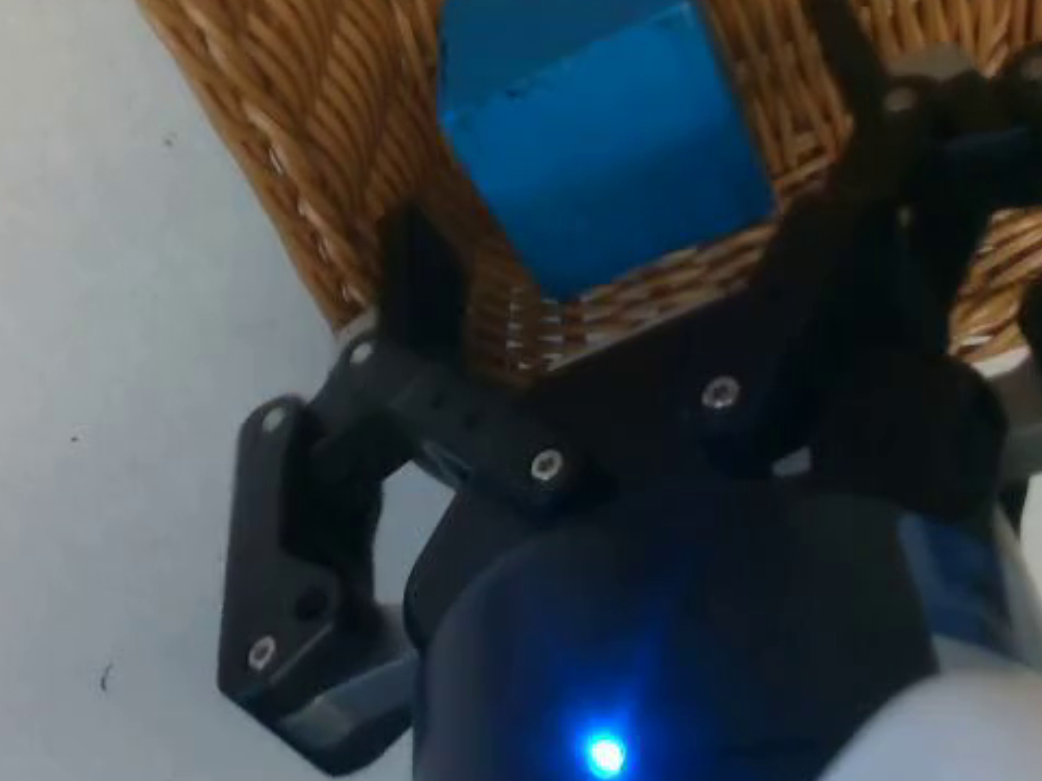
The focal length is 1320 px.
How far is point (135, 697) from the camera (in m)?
0.473
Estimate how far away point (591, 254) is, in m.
0.259
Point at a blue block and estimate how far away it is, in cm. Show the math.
Location: (593, 122)
Edge pixels: (459, 156), (714, 53)
Size in the image = √((714 - 459)² + (156 - 53)²) = 275 px
True size ≈ 4.9 cm
Distance = focal length × true size / size in the image = 1320 × 4.9 / 275 = 23.5 cm
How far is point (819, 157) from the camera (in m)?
0.313
